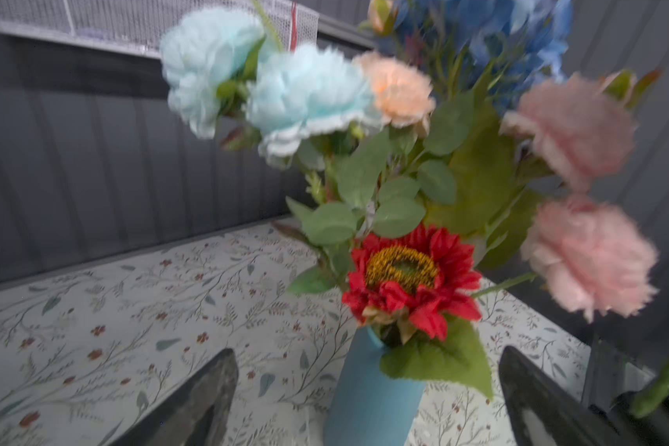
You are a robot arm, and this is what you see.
For my lab report, what is the width of the large green leaf at (399, 215)? In centimeters, please. Roughly is fine. Just the number. 3
Now determine: the large green leaf at (399, 215) or the blue vase at (375, 402), which is farther from the camera? blue vase
How much distance lies between the red sunflower at (409, 280) and the large green leaf at (399, 215), point to point? In centimeters, please. Roughly is fine. Just the number. 5
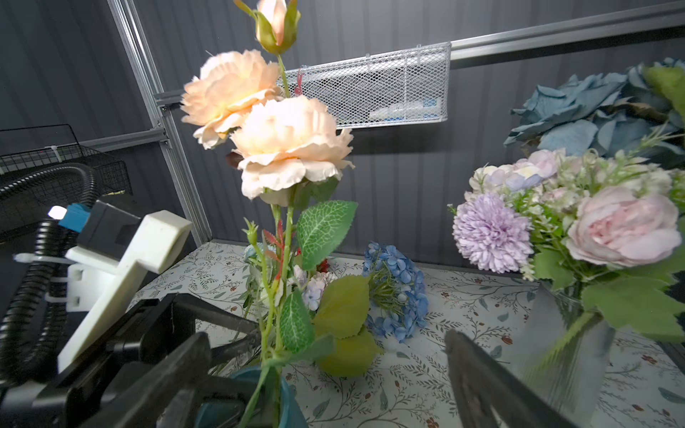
Now determine: the vase at (564, 376) or the large green leaf at (324, 222), which is farther from the camera? vase
How much distance lies between the large green leaf at (324, 222) and the blue hydrangea at (389, 324), point to point? In centimeters, please. Roughly is fine. Just the number. 37
